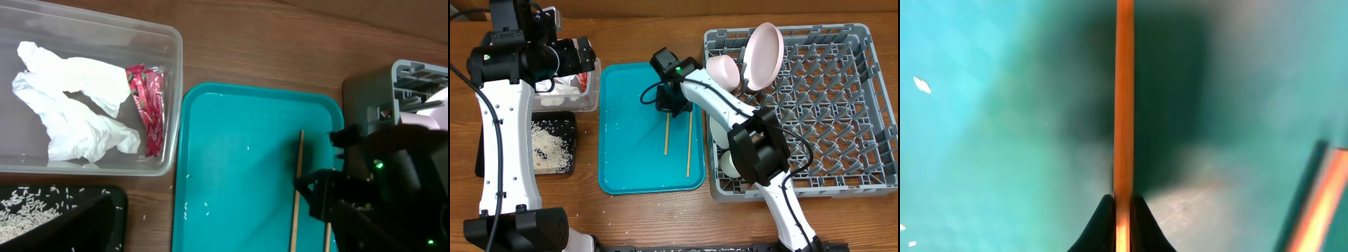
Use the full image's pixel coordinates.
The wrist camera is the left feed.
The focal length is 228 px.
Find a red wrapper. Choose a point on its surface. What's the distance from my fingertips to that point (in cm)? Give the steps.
Where the fingertips would meet: pixel (222, 207), depth ~ 9.5 cm
Red wrapper: pixel (149, 105), depth ~ 33.5 cm
Ahead = object depth - fingertip depth = 33.5 - 9.5 = 24.0 cm
Right of the fingertips ~ -11.0 cm
Down from the fingertips ~ -6.5 cm
Distance = sqrt(ahead**2 + right**2 + down**2) = sqrt(24.0**2 + (-11.0)**2 + (-6.5)**2) = 27.2 cm
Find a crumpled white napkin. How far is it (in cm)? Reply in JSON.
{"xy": [70, 105], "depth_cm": 30.8}
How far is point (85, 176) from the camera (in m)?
0.330
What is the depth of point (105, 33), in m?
0.315
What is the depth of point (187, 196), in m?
0.356
